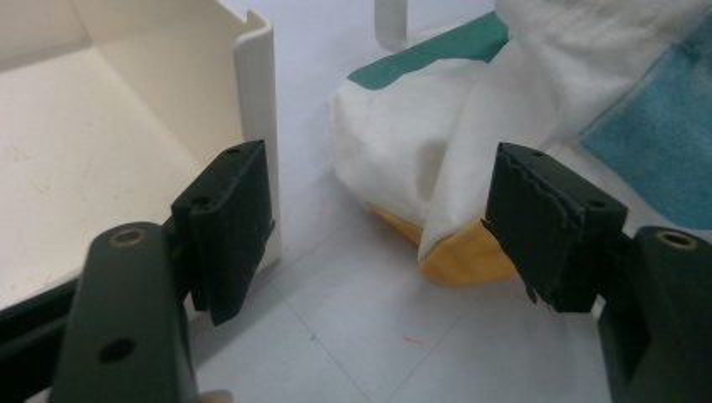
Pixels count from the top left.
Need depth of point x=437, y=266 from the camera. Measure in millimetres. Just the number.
207

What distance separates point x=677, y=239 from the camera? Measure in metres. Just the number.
0.07

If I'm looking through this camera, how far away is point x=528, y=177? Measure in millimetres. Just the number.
93

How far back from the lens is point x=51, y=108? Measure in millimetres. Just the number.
266

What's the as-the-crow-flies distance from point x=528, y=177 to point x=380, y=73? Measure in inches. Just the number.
7

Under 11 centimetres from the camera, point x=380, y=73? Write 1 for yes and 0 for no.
0

